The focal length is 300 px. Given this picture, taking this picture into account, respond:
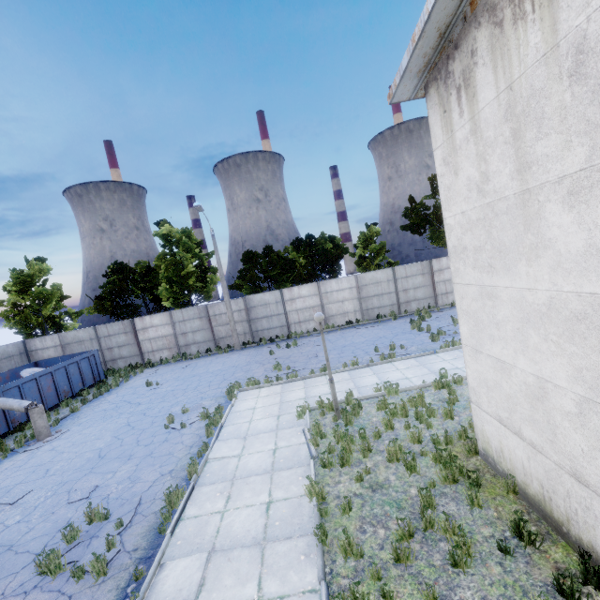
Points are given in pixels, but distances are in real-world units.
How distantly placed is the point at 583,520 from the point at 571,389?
6.36 feet

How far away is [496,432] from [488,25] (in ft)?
22.0

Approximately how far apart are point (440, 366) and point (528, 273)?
8724mm

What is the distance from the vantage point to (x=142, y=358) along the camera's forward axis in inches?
916

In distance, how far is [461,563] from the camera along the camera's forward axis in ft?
14.7

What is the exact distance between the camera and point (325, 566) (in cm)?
494

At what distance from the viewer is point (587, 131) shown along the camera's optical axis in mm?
3115

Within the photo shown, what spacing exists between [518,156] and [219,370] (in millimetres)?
16808

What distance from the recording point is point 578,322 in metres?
3.64

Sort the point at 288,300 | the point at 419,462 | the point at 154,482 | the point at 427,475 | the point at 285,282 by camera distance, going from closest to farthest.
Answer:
the point at 427,475
the point at 419,462
the point at 154,482
the point at 288,300
the point at 285,282

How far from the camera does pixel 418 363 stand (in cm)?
1284

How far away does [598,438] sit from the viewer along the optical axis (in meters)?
3.68

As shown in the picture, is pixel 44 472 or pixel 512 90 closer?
pixel 512 90

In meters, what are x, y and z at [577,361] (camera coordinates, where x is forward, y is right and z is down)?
(3.76, 3.48, 0.77)

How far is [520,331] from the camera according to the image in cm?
466

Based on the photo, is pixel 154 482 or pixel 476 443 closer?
pixel 476 443

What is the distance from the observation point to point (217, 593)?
480 centimetres

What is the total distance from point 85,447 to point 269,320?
45.6ft

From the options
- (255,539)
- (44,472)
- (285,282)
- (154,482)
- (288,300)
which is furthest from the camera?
(285,282)

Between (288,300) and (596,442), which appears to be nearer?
(596,442)

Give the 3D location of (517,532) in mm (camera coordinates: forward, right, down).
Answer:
(4742, 3431, 3683)

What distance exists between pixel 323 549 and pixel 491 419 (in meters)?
3.99

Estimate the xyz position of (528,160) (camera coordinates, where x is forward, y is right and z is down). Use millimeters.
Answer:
(3906, 2972, -1813)
